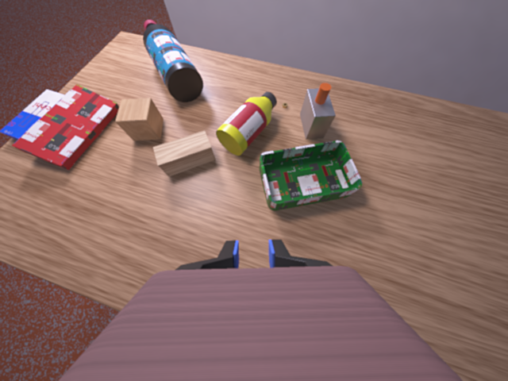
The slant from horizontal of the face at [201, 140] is 0 deg.
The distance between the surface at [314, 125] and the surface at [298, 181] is 0.10 m.
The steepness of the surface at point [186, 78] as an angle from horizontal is 90 deg.
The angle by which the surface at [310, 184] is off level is 0 deg.
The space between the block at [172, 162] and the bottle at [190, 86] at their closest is 0.11 m.
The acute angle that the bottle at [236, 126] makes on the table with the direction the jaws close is 53 deg.
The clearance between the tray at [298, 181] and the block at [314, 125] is 0.03 m.
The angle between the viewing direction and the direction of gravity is 23 deg.
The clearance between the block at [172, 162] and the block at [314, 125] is 0.17 m.
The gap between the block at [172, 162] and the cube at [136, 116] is 0.05 m.
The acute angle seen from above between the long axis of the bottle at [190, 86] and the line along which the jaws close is 62 deg.
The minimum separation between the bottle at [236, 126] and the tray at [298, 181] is 0.03 m.
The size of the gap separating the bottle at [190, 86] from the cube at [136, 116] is 0.04 m.
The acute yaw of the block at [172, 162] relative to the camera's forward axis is 67 deg.
